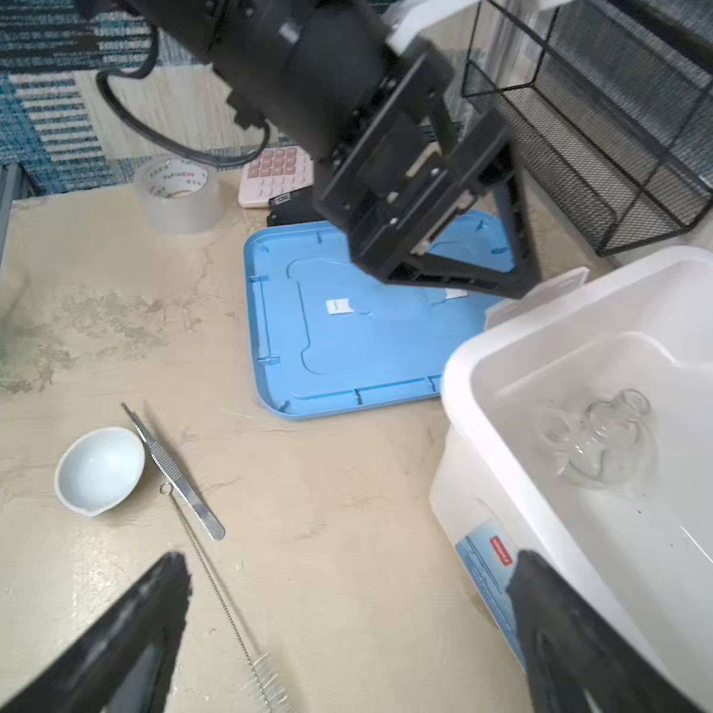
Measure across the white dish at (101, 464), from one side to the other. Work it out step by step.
Physical size ≈ 6.4 cm
Edges: (73, 443), (126, 496)
Apparent size = sqrt((126 - 73)^2 + (496 - 443)^2) = 75 px
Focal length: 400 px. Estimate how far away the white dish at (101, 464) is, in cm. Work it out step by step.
Distance from the camera = focal length * physical size / apparent size = 400 * 6.4 / 75 = 34.1 cm
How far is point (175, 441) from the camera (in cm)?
35.7
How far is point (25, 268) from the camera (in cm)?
45.7
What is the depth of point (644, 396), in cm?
33.2
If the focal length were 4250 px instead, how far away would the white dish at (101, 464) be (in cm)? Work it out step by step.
Distance from the camera = focal length * physical size / apparent size = 4250 * 6.4 / 75 = 362.7 cm
